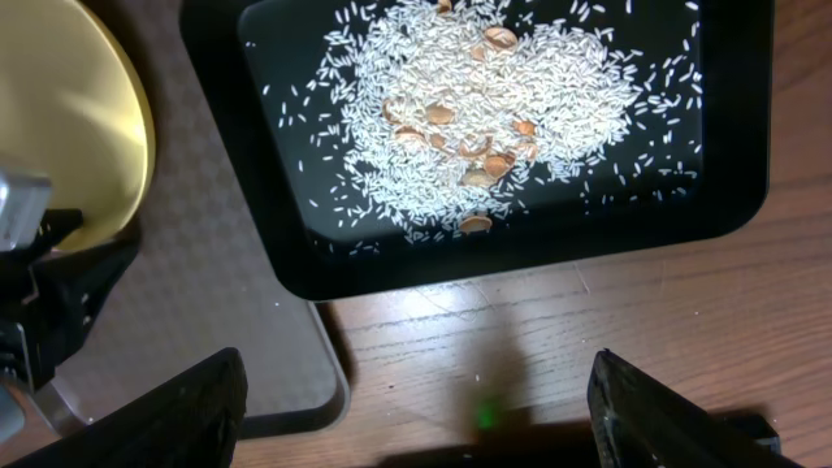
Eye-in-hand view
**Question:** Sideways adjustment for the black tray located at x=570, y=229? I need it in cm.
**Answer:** right: 10

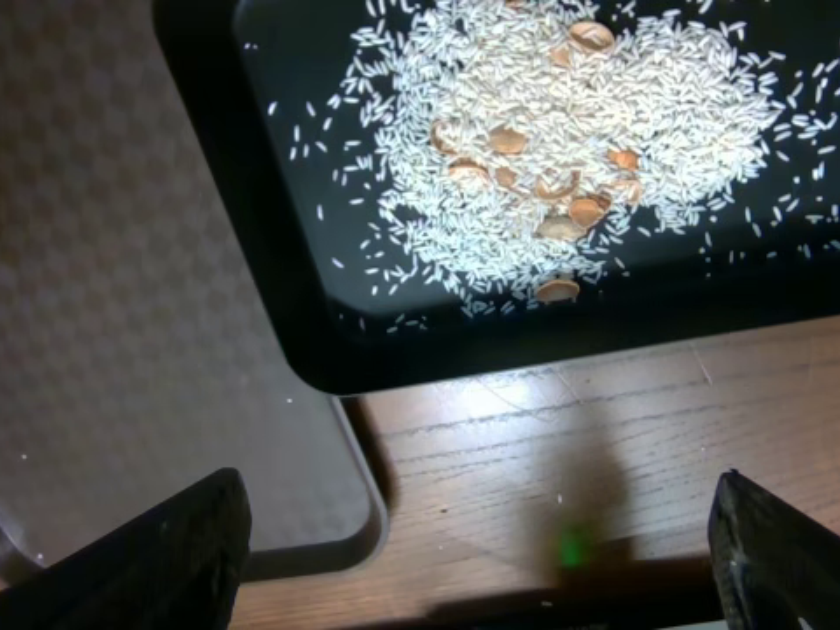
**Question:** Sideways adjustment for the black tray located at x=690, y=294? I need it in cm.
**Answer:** right: 10

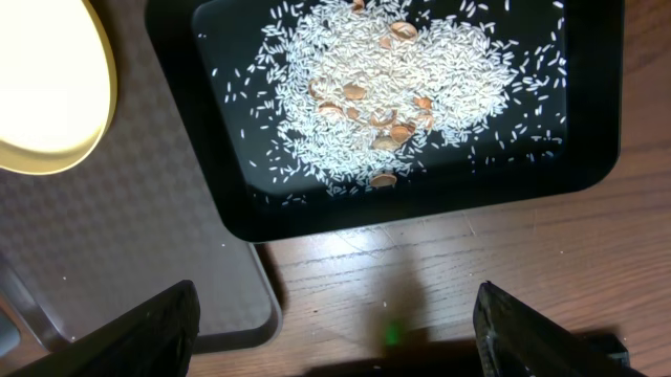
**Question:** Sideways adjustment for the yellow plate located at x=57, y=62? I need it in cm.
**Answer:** left: 22

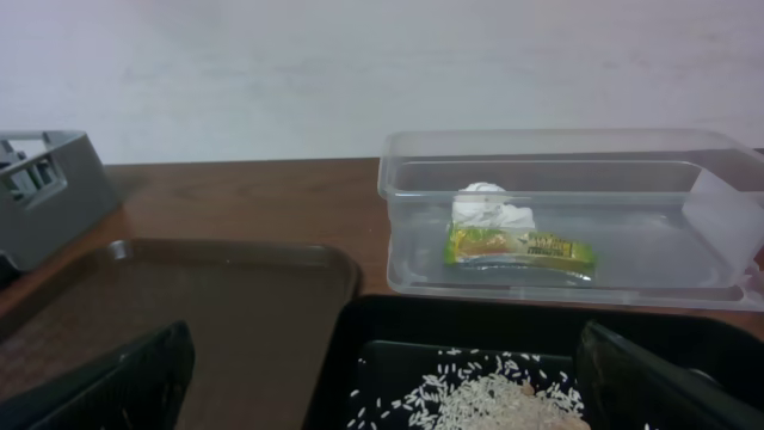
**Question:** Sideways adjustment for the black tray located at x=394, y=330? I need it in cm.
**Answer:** right: 1

